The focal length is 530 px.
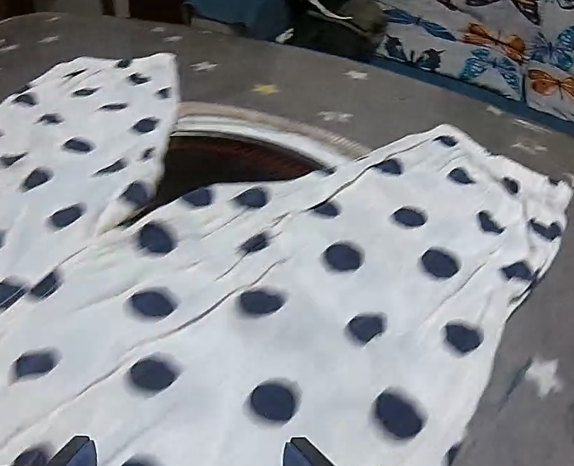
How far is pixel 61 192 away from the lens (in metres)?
0.288

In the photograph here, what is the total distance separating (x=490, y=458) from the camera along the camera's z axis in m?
0.182

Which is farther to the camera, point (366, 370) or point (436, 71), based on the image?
point (436, 71)

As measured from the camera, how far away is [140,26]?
627mm

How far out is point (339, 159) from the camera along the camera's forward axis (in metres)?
0.365

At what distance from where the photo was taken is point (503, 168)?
0.357 metres

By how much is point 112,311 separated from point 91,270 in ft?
0.096

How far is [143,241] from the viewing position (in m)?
0.261

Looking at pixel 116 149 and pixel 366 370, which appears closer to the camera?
pixel 366 370

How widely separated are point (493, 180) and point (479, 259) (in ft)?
0.315

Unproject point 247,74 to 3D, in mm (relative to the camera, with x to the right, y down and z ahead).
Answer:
(-33, -151, 483)

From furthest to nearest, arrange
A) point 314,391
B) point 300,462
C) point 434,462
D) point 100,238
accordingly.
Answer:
1. point 100,238
2. point 314,391
3. point 434,462
4. point 300,462

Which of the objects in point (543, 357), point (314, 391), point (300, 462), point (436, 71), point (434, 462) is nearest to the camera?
point (300, 462)

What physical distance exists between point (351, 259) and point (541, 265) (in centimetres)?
11.2

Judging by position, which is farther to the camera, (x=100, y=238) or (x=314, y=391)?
(x=100, y=238)

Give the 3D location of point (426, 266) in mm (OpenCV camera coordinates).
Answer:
(72, 15, 263)

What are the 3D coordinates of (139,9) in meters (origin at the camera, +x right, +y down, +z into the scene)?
(-0.733, -1.239, 2.595)

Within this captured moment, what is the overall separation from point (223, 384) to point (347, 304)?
7.3cm

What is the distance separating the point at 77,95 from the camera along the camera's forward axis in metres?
0.417

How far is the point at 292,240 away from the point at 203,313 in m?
0.070

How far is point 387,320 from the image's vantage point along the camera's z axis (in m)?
0.232

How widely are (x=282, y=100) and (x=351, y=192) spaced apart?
14.9 centimetres

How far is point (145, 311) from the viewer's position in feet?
0.737
